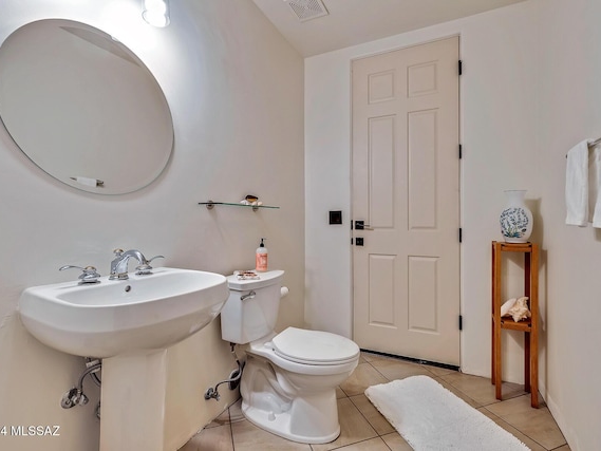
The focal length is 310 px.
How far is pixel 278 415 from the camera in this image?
1.59 metres

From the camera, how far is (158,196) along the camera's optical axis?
53.0 inches

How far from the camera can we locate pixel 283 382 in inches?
61.3

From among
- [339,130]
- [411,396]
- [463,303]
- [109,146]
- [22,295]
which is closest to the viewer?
[22,295]

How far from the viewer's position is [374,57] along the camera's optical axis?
2424 millimetres

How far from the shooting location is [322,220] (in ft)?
8.46

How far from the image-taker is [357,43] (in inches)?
96.4

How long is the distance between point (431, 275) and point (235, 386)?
1.52 meters

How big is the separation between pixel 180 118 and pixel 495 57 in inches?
81.4

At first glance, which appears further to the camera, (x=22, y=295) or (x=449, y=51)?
(x=449, y=51)

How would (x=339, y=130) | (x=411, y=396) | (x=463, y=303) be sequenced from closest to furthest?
(x=411, y=396) → (x=463, y=303) → (x=339, y=130)

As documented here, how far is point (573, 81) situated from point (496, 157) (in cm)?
65

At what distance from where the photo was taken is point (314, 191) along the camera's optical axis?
2.62 meters

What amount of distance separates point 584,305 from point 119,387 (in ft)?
5.91

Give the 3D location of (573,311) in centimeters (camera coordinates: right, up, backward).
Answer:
(126, -40, -139)

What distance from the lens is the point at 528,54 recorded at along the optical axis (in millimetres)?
1940

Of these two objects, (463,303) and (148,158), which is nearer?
(148,158)

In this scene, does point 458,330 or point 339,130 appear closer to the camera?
point 458,330

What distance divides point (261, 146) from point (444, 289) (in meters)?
1.64

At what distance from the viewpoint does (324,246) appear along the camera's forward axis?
8.42ft

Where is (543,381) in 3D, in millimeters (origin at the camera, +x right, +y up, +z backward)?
(1441, -926, -1783)

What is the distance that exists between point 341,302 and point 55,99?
2157 mm

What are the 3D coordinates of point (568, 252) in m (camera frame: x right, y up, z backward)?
(1.29, -0.13, -1.45)
